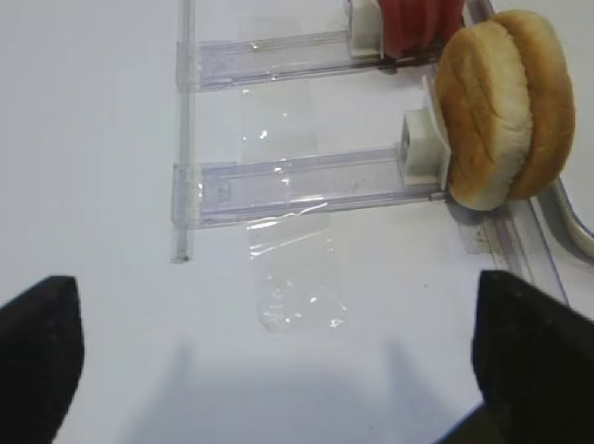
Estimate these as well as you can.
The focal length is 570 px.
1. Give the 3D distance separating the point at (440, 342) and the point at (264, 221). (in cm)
10.9 centimeters
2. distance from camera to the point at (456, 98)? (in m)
0.277 meters
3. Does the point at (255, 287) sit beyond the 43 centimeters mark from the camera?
no
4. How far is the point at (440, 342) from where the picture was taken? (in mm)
280 millimeters
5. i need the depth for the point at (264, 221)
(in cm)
31.7 centimeters
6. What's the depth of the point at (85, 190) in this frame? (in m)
0.333 meters
